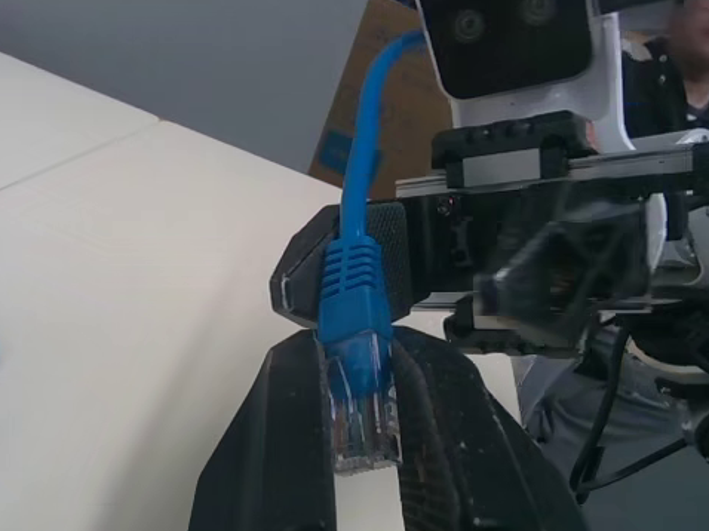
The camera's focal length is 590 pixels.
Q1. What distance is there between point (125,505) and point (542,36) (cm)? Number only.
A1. 24.4

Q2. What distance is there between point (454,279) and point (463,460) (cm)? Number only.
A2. 11.2

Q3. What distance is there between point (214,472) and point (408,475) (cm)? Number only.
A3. 2.7

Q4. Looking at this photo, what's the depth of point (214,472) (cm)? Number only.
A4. 6.6

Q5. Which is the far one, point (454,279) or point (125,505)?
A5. point (125,505)

